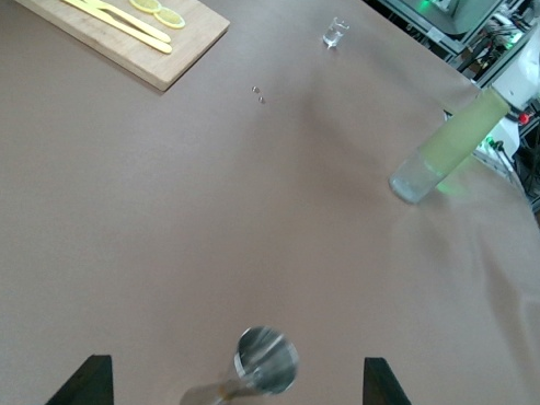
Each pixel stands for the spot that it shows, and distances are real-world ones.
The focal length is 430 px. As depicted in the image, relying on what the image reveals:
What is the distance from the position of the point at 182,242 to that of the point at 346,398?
0.788ft

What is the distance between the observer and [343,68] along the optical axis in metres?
1.07

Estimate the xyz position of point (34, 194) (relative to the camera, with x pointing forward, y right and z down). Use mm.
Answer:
(408, -229, -8)

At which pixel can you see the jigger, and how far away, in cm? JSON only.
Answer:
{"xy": [240, 375], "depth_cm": 28.1}

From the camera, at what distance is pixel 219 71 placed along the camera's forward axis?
0.75 m

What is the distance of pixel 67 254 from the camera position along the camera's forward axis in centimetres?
38.7

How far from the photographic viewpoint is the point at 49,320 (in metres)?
0.34

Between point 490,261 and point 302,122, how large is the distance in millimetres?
446

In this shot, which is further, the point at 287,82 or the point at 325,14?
the point at 325,14

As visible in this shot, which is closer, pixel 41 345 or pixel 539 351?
pixel 41 345

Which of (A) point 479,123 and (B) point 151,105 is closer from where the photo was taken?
(B) point 151,105

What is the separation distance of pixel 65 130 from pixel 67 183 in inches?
3.10

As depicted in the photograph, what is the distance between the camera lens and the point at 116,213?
1.456 feet

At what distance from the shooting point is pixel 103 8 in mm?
643

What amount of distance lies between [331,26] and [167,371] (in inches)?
44.89

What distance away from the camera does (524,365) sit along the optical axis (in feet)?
2.12

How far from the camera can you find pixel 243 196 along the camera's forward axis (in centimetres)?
56.4

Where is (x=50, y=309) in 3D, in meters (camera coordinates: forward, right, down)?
(0.348, -0.182, 0.089)
